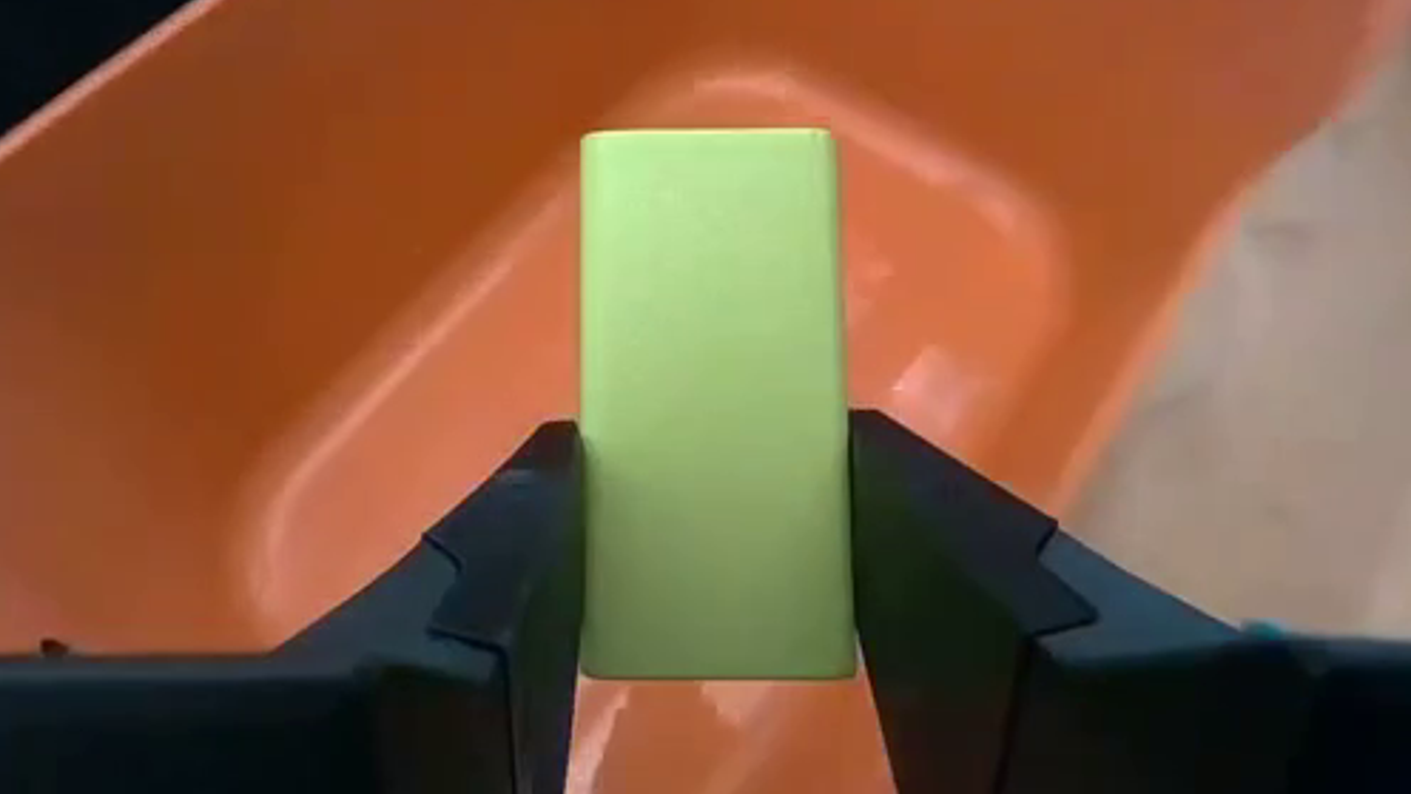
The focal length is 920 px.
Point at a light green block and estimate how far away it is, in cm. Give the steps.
Pixel: (712, 419)
Edges: (718, 132), (718, 675)
Size in pixels = 675 - 132 = 543 px
Actual size: about 5.9 cm
Distance = focal length * actual size / size in pixels = 920 * 5.9 / 543 = 10.0 cm
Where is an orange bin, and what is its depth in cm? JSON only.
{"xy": [200, 342], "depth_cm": 22.8}
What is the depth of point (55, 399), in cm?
19.6
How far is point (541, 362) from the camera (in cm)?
27.2
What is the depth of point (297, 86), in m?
0.214
